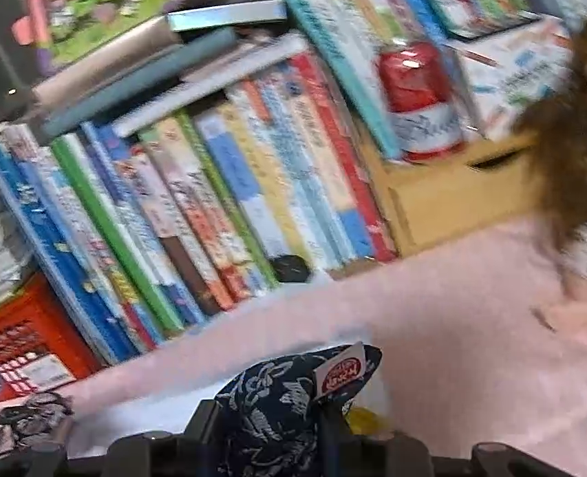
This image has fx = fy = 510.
Point (310, 45) and the dark blue floral cloth pouch at (274, 450): which of them is farther from the lens?
[A] point (310, 45) [B] the dark blue floral cloth pouch at (274, 450)
[A]
I'd like the distance from the camera to point (79, 246).
[A] 101 cm [B] 13 cm [C] 52 cm [D] 26 cm
[C]
Distance of point (326, 399) from the lens?
[A] 13 cm [B] 51 cm [C] 99 cm [D] 26 cm
[A]
